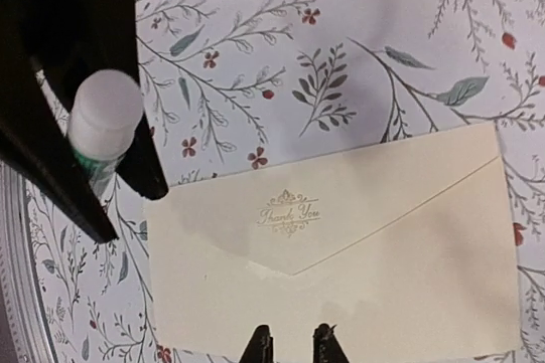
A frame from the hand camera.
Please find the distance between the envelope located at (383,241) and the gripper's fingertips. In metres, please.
about 0.079m
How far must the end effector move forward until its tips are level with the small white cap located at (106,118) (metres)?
about 0.007m
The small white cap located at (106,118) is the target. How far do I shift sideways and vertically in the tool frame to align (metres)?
left by 0.043m and up by 0.066m
